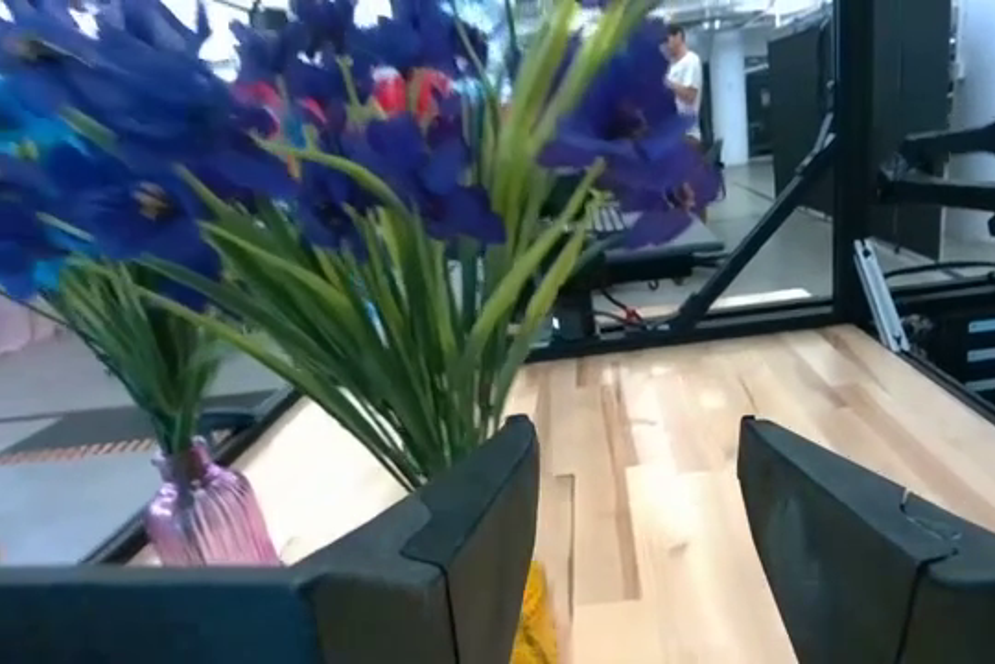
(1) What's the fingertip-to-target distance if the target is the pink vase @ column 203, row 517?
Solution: 0.362 m.
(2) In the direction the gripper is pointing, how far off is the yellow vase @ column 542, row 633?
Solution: 0.131 m.
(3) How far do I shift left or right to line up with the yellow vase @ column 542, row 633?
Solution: Left 0.033 m.
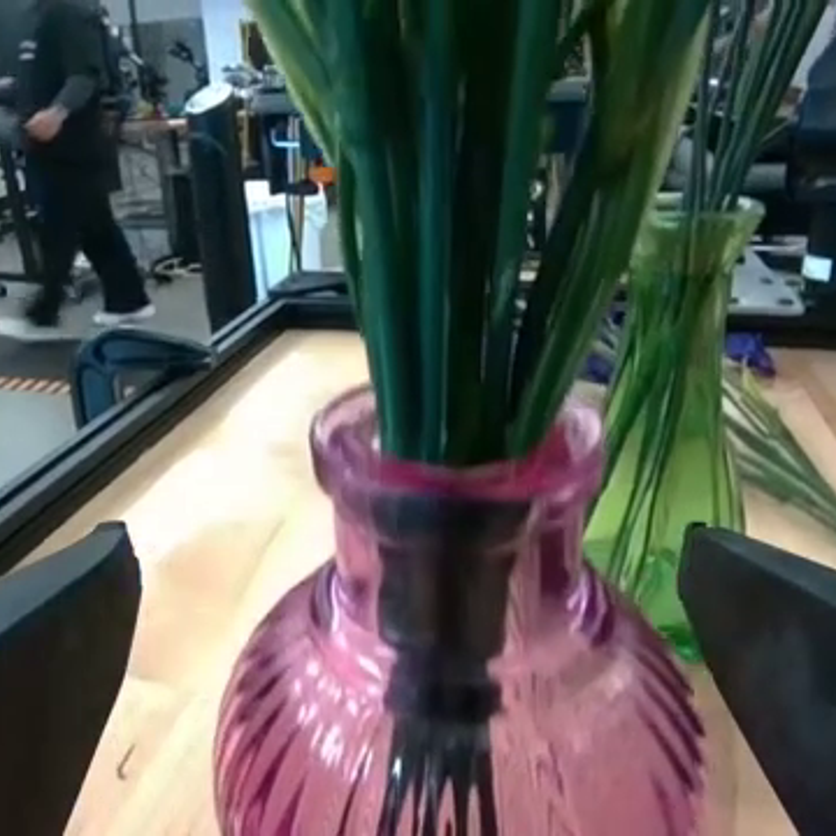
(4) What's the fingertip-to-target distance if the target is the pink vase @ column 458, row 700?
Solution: 0.022 m.
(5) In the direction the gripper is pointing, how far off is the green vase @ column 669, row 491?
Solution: 0.095 m.
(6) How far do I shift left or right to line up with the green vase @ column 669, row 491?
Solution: Right 0.080 m.
